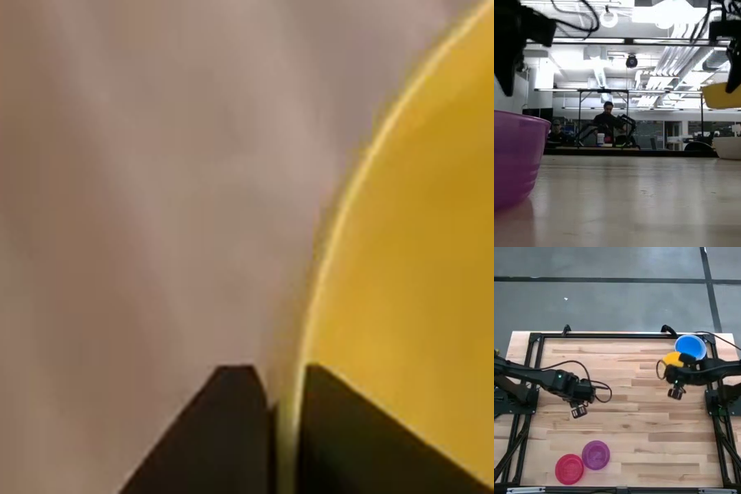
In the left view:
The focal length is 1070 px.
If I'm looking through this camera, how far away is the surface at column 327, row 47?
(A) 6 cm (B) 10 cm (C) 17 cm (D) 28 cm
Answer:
D
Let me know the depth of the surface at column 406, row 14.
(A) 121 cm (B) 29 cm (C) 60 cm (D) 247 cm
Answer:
B
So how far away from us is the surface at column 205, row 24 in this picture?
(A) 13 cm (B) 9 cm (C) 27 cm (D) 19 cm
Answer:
C
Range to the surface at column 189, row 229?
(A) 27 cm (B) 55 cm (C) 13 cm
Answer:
A
